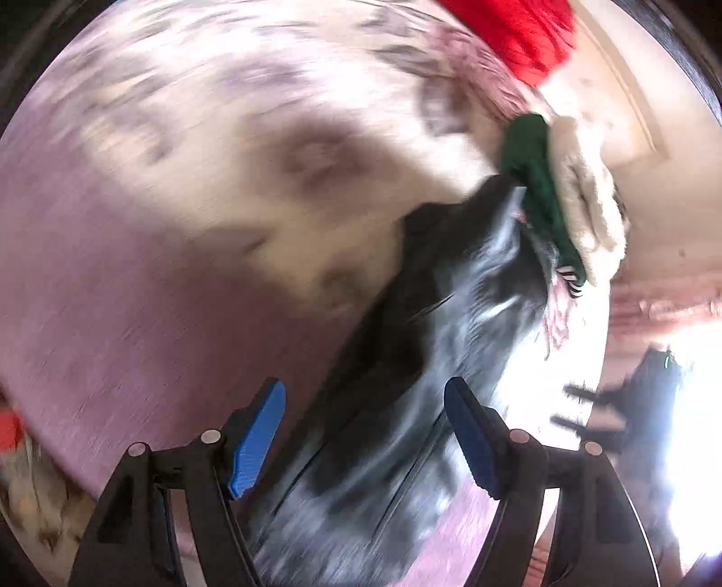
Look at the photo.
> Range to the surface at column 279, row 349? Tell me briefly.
Maybe 20.5 cm.
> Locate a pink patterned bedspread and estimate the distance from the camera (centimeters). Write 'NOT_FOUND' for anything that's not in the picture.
column 135, row 294, 15.1 cm
